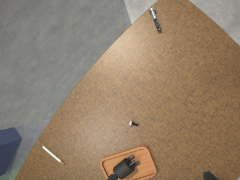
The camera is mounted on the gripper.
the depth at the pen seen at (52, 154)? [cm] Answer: 46.5
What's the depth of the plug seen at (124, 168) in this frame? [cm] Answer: 37.9
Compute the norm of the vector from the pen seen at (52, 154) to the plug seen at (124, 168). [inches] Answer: 9.5
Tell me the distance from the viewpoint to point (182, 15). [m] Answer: 0.410
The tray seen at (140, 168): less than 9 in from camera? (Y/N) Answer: N.
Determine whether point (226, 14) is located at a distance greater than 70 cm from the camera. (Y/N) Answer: Y.
